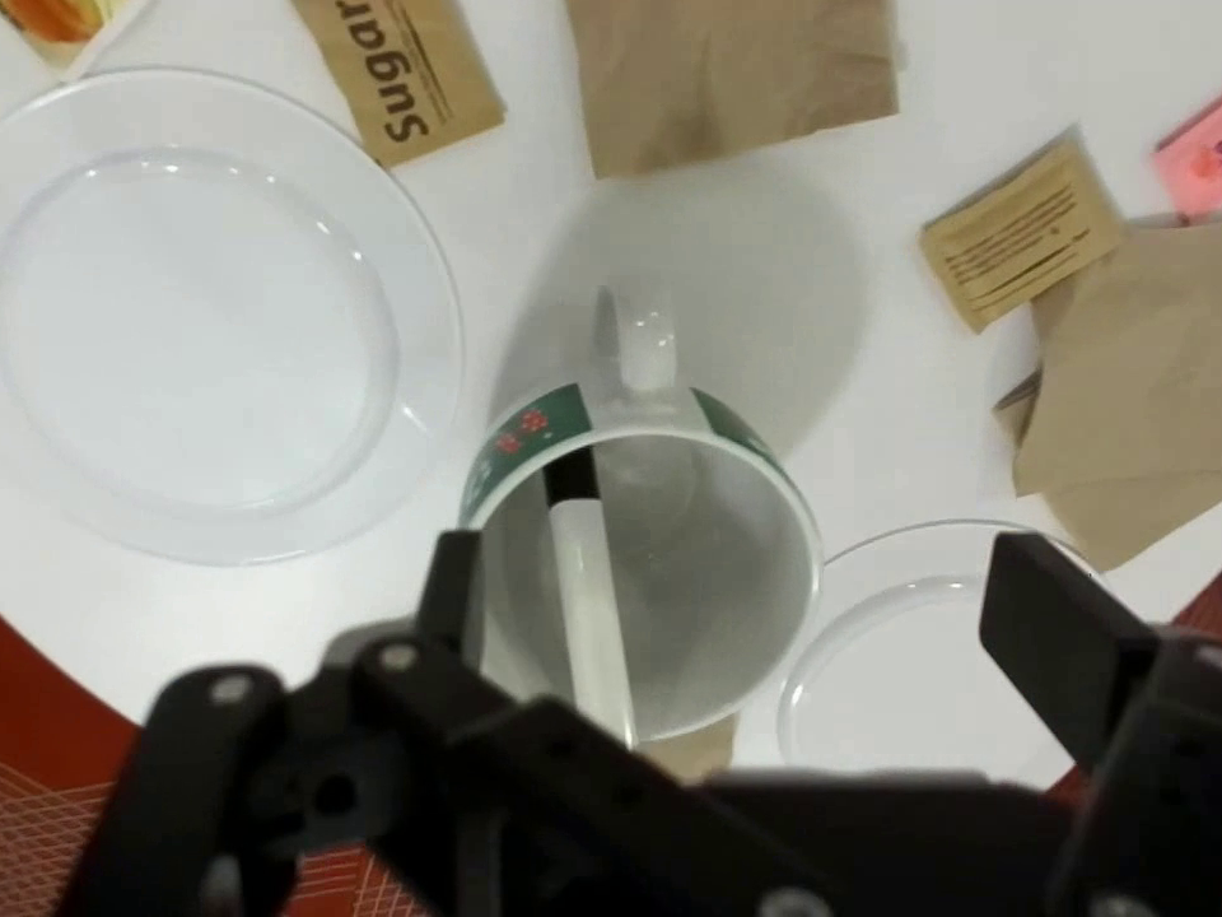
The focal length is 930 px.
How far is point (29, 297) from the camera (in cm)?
33.1
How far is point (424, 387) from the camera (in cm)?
35.6
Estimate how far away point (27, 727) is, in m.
0.731
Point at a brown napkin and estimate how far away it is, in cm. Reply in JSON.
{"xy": [721, 78], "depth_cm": 31.3}
